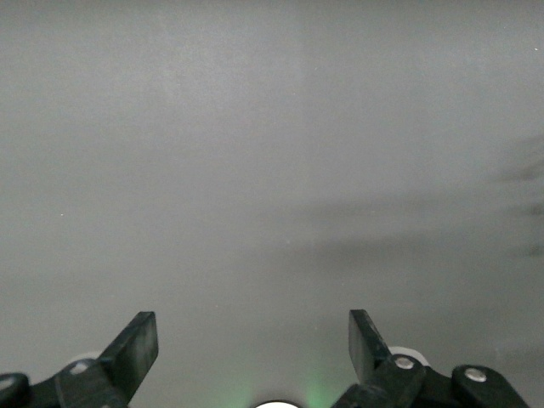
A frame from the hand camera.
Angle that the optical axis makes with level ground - 77 deg
